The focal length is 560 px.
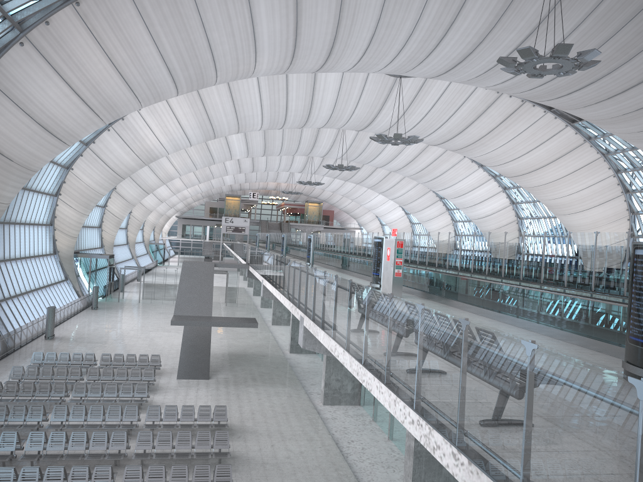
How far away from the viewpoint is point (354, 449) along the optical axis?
59.3ft

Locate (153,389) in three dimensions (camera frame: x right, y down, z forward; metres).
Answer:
(-6.95, 6.14, 23.03)

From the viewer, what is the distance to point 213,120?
144 feet

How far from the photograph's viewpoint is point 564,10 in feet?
86.8

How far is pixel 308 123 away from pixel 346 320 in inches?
1634

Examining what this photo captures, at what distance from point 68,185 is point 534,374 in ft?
143

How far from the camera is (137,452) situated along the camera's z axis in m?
16.4

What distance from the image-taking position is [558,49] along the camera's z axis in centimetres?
2089

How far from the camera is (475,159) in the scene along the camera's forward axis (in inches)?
2147

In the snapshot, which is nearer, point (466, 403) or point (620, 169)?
point (466, 403)

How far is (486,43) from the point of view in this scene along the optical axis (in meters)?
28.8

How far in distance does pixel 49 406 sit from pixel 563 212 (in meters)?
48.1

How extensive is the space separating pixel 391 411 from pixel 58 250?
43.0 metres

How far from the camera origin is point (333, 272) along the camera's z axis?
28.4m

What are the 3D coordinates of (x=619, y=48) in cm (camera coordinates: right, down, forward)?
(1519, -981, 2839)

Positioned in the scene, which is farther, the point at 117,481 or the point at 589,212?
the point at 589,212

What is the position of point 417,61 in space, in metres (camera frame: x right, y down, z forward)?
(5.40, -10.04, 31.17)

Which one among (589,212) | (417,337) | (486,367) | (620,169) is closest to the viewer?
(486,367)

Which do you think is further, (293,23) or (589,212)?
(589,212)

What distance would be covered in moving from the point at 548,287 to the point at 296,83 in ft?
105

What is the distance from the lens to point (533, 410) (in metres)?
3.55

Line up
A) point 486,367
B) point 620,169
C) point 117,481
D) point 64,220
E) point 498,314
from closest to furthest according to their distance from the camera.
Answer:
point 486,367, point 498,314, point 117,481, point 64,220, point 620,169

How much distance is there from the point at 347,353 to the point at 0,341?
24293 millimetres
